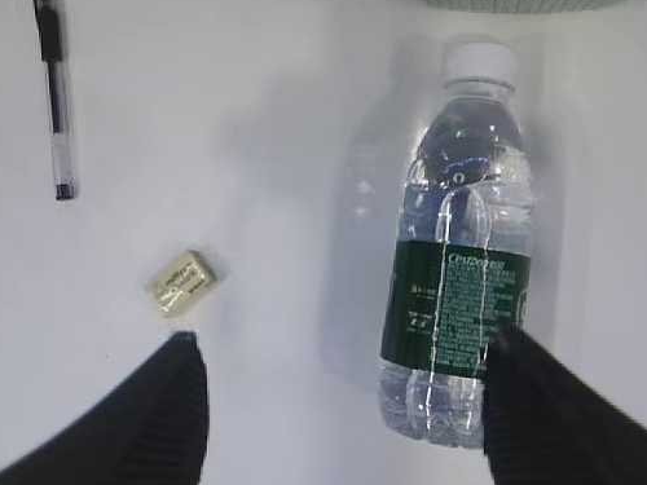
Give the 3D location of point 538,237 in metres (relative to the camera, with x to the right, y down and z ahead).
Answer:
(0.106, -0.003, 0.310)

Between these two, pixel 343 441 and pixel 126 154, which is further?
pixel 126 154

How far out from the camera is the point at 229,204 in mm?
347

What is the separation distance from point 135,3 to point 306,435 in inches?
10.23

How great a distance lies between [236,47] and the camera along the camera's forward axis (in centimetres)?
35.2

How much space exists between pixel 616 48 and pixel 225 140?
0.678 ft

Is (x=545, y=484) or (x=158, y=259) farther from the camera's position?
(x=158, y=259)

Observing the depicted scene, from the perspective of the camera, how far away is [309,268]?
335mm

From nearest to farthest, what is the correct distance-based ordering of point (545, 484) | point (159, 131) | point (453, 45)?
point (545, 484)
point (453, 45)
point (159, 131)

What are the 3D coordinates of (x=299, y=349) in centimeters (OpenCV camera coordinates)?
(-1.2, 5.6, 33.4)

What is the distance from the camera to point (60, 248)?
1.208ft

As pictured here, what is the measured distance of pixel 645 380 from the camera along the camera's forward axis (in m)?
0.29

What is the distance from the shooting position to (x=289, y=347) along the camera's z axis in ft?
1.10

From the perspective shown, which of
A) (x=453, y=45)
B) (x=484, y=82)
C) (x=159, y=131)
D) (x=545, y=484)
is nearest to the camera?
(x=545, y=484)

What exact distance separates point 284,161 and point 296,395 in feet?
0.40

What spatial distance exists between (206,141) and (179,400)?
26.6cm

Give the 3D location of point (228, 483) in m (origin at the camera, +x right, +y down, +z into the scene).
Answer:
(-0.049, 0.124, 0.338)

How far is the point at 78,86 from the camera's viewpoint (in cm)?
37.3

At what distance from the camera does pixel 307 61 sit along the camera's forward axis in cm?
34.2

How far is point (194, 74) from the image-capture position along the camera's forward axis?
35.6 centimetres

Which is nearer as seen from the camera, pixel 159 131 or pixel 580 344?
pixel 580 344

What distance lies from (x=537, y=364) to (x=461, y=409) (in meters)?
0.17

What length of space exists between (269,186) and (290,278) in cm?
5.1
